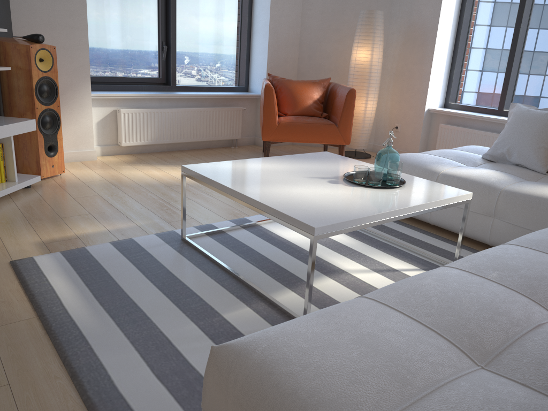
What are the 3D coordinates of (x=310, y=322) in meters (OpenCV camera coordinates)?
(0.09, 0.29, 1.18)

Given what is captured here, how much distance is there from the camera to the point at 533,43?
4597mm

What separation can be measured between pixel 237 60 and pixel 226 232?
3343 millimetres

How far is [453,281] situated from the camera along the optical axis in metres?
1.45

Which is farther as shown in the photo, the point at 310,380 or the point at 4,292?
the point at 4,292

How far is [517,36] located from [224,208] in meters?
3.41

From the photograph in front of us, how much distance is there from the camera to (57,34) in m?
3.98

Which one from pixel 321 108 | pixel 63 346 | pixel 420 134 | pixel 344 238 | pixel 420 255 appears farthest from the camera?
pixel 420 134

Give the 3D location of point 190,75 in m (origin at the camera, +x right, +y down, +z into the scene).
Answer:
(-0.94, -1.46, 5.31)

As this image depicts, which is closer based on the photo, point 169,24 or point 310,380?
point 310,380

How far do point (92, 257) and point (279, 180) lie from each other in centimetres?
102

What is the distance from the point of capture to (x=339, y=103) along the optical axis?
459cm

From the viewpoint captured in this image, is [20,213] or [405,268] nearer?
[405,268]

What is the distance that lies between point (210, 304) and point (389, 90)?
4148mm

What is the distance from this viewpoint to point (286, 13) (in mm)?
5295

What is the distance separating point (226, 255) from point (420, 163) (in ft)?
4.90

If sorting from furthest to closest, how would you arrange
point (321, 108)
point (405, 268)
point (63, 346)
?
point (321, 108) > point (405, 268) > point (63, 346)

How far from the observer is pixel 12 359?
163 centimetres

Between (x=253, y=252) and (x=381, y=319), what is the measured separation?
1.44m

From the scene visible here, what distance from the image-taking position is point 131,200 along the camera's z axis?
3366 millimetres

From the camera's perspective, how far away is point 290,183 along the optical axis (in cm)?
237

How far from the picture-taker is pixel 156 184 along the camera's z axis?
3.81 metres

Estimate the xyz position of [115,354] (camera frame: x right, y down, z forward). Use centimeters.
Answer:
(-56, 52, 168)
